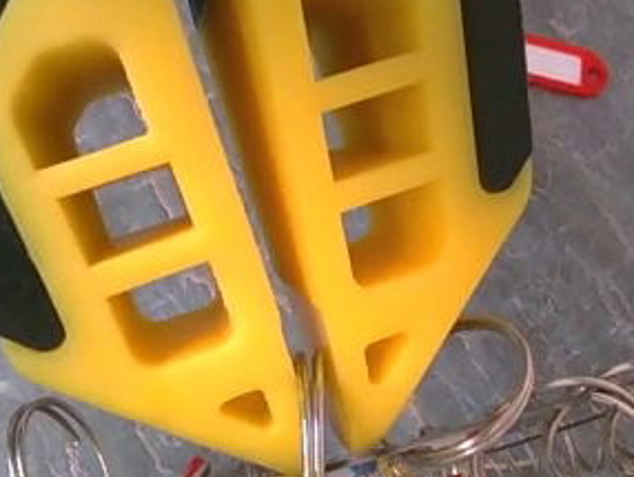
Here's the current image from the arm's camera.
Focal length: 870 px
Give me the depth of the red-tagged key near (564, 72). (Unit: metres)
About 0.355 metres.
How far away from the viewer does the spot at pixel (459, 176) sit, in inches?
3.6 inches from the camera.
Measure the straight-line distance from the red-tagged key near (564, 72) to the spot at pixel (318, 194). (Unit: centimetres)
Close to 29.2 centimetres.
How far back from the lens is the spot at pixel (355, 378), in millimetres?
98 millimetres from the camera.
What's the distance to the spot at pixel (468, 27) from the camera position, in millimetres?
Its depth is about 86 millimetres.
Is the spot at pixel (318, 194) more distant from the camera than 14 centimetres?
Nope
